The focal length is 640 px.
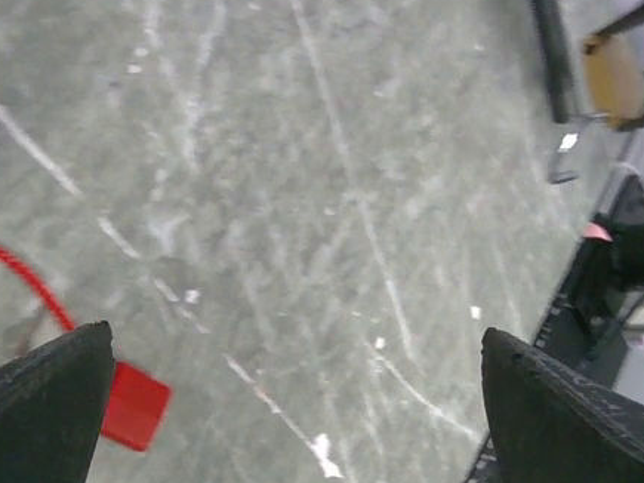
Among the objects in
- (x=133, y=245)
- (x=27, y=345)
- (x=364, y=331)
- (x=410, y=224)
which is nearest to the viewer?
(x=27, y=345)

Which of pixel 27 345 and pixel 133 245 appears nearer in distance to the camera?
pixel 27 345

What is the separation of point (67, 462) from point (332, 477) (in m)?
0.29

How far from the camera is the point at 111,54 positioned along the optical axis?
0.33 metres

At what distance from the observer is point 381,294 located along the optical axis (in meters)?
0.43

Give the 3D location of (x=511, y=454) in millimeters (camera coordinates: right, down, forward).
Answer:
(36, 41, 121)

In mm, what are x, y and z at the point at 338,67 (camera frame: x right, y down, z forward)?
(11, -115, 429)

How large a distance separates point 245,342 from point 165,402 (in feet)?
0.22

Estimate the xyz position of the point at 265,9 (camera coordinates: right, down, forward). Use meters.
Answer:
(-0.034, -0.141, 0.395)

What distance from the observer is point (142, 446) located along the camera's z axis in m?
0.30

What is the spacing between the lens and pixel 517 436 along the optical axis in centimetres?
11.9

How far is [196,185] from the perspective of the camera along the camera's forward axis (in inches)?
13.84

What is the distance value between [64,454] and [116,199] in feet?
0.71

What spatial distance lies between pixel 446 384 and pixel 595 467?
393 millimetres

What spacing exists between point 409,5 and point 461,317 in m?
0.24

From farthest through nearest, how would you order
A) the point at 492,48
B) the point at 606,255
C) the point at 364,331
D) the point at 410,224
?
the point at 606,255 → the point at 492,48 → the point at 410,224 → the point at 364,331

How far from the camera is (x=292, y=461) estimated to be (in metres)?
0.37

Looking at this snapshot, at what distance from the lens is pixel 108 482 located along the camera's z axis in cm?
30.3

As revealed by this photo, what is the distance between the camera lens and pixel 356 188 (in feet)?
1.40

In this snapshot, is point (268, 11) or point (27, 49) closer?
point (27, 49)

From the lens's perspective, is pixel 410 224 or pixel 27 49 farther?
pixel 410 224

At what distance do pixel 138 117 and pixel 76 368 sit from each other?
0.23m

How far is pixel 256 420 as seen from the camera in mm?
360
